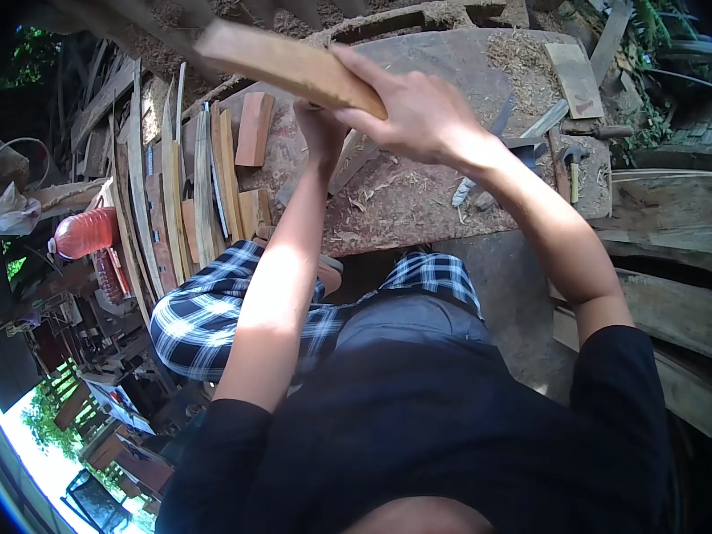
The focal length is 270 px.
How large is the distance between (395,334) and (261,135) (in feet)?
1.674

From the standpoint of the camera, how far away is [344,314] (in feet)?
1.481

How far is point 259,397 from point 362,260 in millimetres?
1325

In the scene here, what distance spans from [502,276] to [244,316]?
3.963 feet

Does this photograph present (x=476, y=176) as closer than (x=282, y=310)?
Yes

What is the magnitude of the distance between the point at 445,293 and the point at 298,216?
0.276 metres

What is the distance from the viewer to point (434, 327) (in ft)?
1.124

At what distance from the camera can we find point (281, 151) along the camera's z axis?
0.583 metres

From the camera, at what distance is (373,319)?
1.186ft

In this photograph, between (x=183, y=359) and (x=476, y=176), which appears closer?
(x=476, y=176)

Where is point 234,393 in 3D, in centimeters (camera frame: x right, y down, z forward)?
(-10.6, 10.9, 20.3)

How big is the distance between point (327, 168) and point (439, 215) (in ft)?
1.083

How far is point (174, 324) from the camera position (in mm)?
278

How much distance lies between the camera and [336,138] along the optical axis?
1.024ft

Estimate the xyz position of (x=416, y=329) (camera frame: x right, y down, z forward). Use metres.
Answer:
(0.076, 0.080, 0.335)

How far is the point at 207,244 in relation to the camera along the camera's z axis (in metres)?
0.640

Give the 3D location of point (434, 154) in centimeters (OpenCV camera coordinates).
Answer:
(6.4, -9.2, 20.6)

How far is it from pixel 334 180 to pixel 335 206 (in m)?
0.071

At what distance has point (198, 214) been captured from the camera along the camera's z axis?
616 millimetres

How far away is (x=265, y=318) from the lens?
10.57 inches
